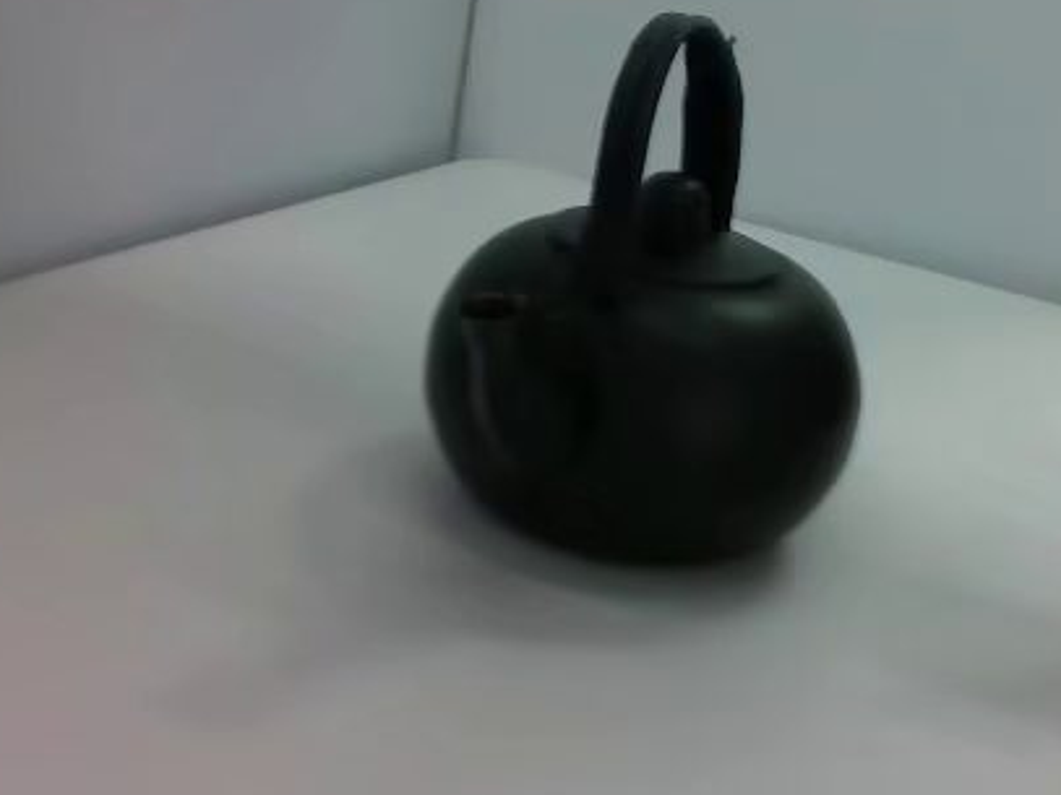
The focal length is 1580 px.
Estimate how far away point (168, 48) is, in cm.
67.2
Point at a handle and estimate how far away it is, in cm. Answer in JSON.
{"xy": [712, 147], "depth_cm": 49.9}
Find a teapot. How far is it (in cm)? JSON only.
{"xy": [642, 376], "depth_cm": 43.1}
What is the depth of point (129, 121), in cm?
66.1
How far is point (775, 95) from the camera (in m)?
0.89
